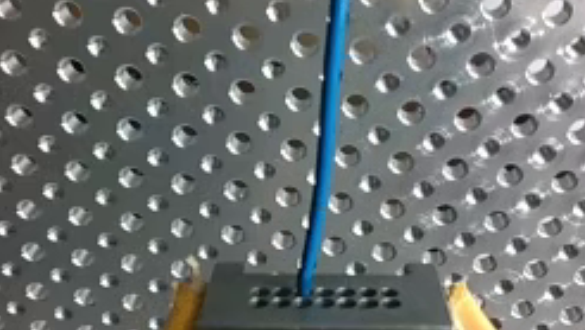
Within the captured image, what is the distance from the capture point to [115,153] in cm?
27.0

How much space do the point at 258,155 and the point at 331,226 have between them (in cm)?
4.1

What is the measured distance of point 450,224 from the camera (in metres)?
0.273

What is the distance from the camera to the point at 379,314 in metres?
0.116

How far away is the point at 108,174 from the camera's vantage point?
0.275 m

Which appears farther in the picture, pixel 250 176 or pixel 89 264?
pixel 89 264

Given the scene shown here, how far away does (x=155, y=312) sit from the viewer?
0.304 meters

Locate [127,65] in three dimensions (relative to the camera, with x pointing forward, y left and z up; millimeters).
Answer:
(254, 57, 35)

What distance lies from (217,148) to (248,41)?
0.136 ft

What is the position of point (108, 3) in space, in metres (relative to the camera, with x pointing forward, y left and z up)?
(0.245, 0.061, 0.054)

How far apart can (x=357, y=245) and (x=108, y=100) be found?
0.358ft

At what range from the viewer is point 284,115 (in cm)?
25.8

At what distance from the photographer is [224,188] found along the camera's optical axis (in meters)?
0.274

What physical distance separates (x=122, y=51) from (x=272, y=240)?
91mm

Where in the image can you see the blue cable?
(326,117)

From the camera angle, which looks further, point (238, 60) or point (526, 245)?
point (526, 245)

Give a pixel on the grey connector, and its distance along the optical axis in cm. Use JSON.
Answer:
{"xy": [324, 314], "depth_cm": 11.7}

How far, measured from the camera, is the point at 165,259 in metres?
0.291

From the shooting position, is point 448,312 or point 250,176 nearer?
point 448,312
